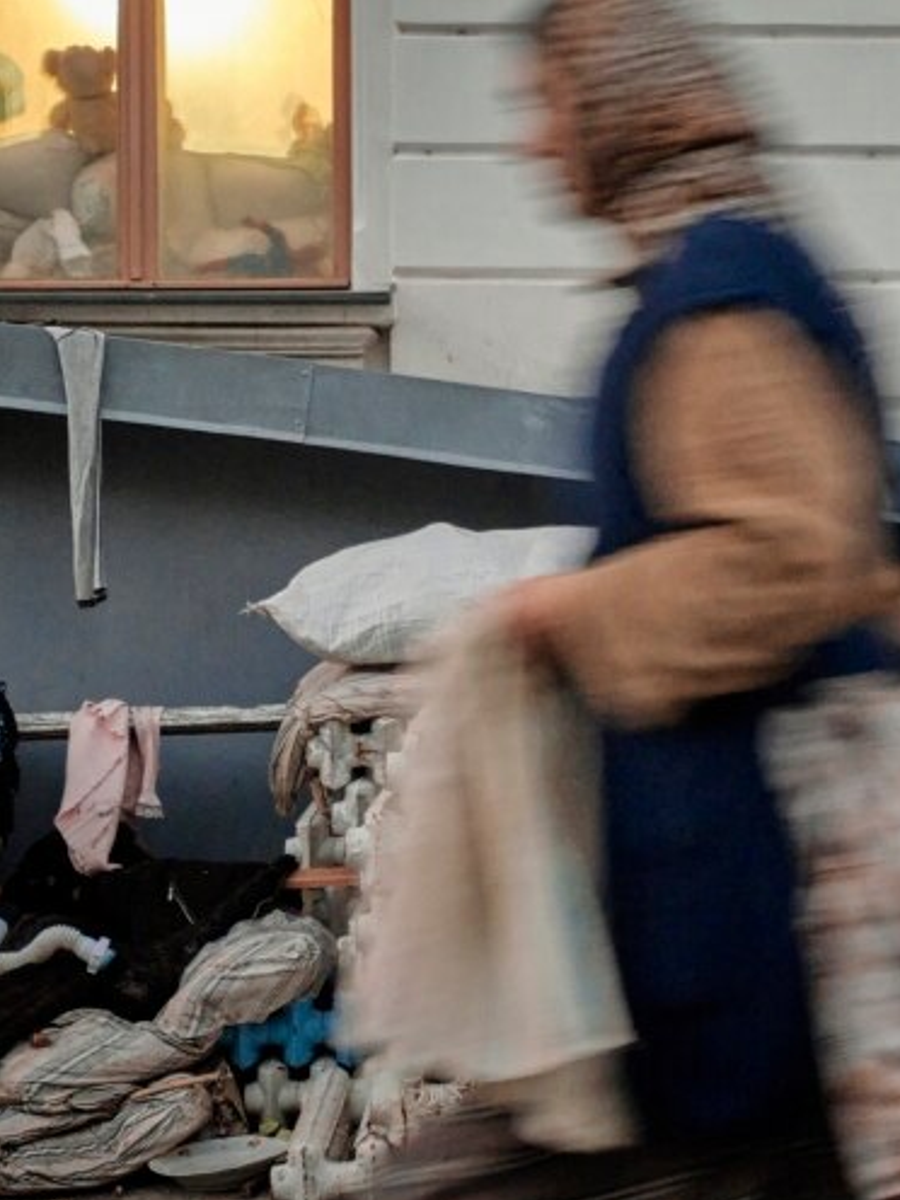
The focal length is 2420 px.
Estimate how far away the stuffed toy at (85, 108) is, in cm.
835.9
